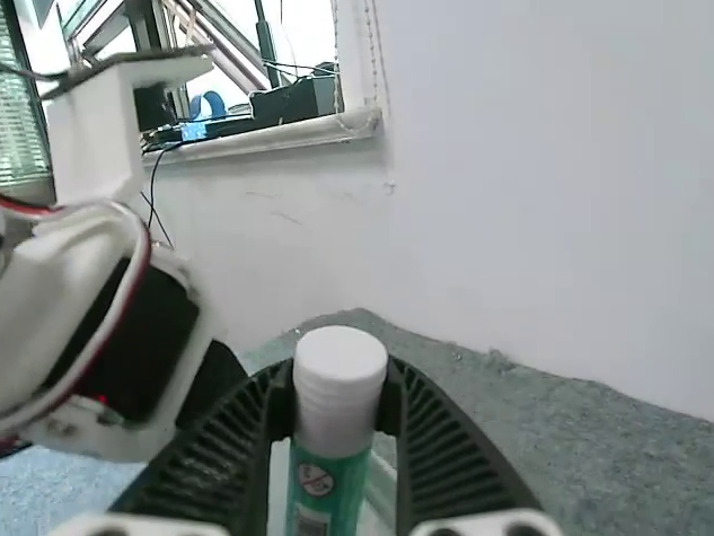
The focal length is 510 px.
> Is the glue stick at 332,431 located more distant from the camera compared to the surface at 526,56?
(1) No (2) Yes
1
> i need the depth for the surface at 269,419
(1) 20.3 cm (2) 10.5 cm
2
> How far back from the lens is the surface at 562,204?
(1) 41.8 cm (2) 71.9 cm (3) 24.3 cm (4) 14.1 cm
1
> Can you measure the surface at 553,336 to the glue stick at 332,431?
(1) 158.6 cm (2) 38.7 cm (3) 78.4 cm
2
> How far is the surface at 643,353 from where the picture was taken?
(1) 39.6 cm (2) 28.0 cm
1
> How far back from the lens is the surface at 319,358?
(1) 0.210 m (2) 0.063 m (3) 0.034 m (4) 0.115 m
4
